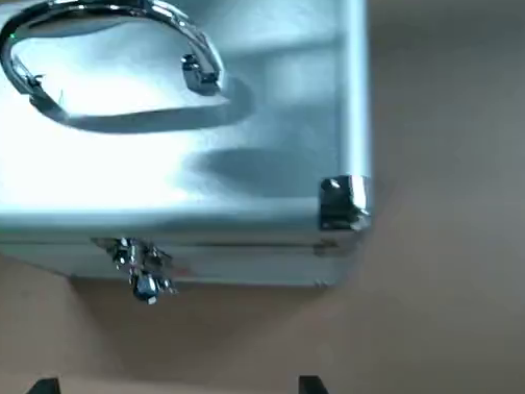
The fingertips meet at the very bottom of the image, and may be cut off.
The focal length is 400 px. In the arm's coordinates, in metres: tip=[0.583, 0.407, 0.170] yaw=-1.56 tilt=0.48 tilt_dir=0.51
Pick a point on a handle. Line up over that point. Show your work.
Handle: pixel (66, 16)
Going straight down, the gripper lands at: (248, 371)
Error right in the image ≈ -0.047 m
Error up in the image ≈ 0.160 m
Image right, in the arm's axes = (cos(yaw), sin(yaw)) = (cos(-1.56), sin(-1.56)) = (0.011, -1.000)
Image up, in the arm's axes = (-sin(yaw), cos(yaw)) = (1.000, 0.011)
Move = error right * image right + error up * image up = -0.047 * (0.011, -1.000) + 0.160 * (1.000, 0.011) = (0.159, 0.049) m
Target = tip + move = (0.583, 0.407) + (0.159, 0.049) = (0.742, 0.456) m
Length of the move = sqrt(0.159^2 + 0.049^2) = 0.166 m
Lined up to begin with (within 0.02 m)? 0.166 >= 0.02, so no
